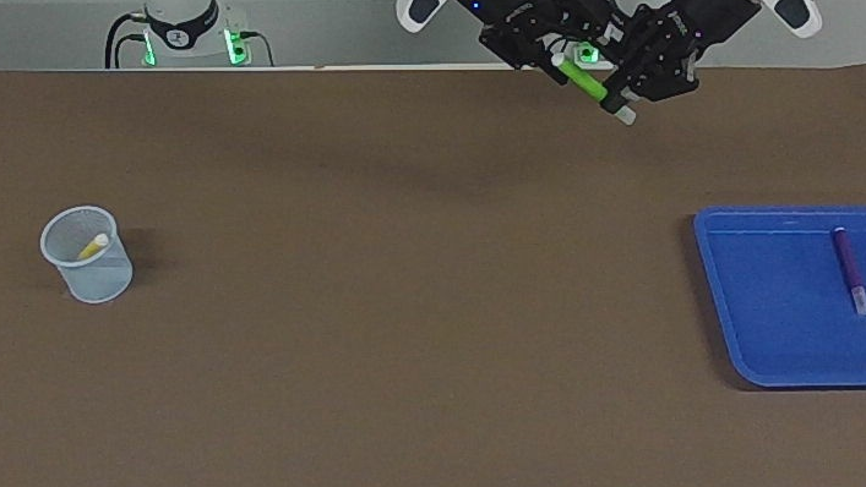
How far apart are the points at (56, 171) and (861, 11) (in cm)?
199.7
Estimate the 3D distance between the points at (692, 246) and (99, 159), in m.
0.865
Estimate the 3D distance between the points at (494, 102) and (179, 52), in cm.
56.3
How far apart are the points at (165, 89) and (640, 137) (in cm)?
75.4
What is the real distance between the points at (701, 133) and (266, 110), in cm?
68.0
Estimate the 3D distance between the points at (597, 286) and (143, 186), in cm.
66.1
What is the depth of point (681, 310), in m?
0.990
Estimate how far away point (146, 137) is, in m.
1.144
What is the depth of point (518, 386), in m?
0.927
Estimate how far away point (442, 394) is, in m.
0.920
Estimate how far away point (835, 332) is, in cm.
97.1
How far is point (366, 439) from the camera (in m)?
0.885
